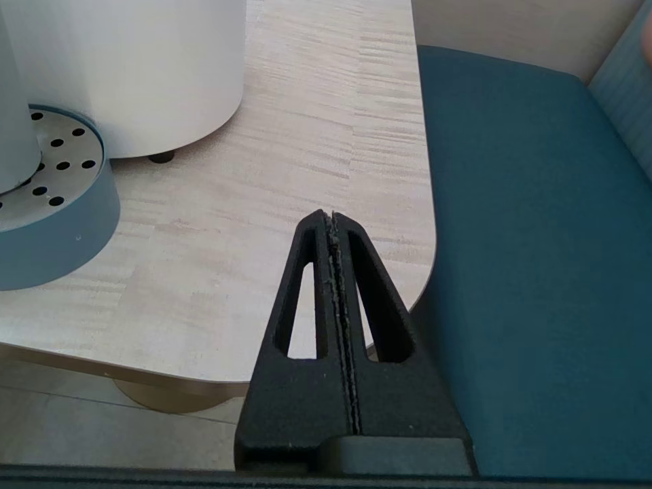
**Question:** Could you estimate how far the spot at pixel (212, 209) is from the camera? No need to be exact. Don't use digits.
**Answer:** three hundred millimetres

**Question:** Could you estimate how far the spot at pixel (225, 151) is from the camera? No need to be exact. Don't use digits.
**Answer:** three hundred forty-two millimetres

**Question:** Could you estimate how far the spot at pixel (301, 76) is from the camera? No need to be exact. Don't use digits.
**Answer:** four hundred thirty-two millimetres

**Question:** Could you estimate how far the spot at pixel (528, 369) is from the camera? No need to be exact. Don't use digits.
**Answer:** five hundred seventy-four millimetres

**Question:** Could you estimate how far the spot at pixel (555, 364) is from the camera? No need to be exact. Don't use digits.
**Answer:** five hundred eighty-five millimetres

**Question:** Could you estimate how far the spot at pixel (455, 57) is from the camera? No need to be exact. Don't use digits.
**Answer:** one thousand one hundred twenty-one millimetres

**Question:** How far away does the spot at pixel (560, 122) sit from the point where this was shot? No need to be exact. Don't use digits.
**Answer:** nine hundred seventy-three millimetres

